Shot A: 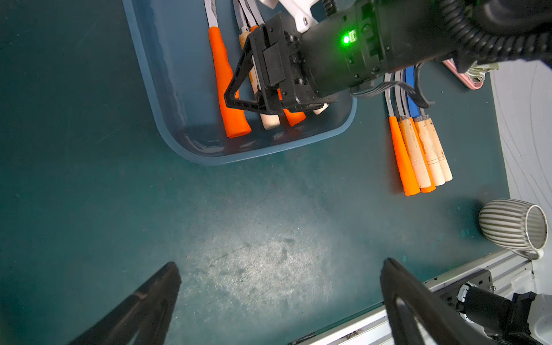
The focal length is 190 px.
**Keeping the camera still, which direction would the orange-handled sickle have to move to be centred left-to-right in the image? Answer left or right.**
Left

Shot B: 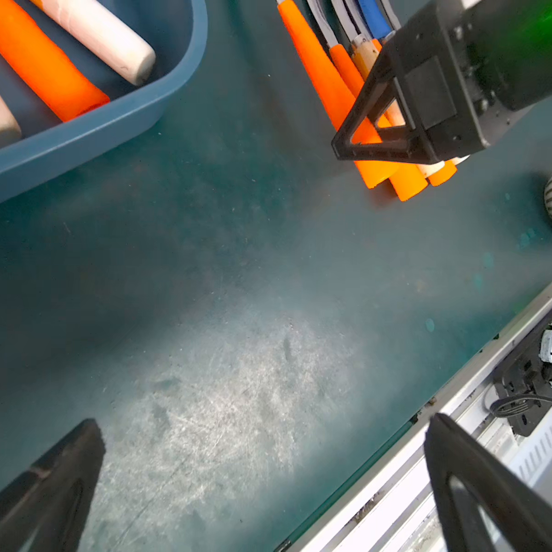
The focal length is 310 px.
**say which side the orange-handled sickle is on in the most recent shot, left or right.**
Left

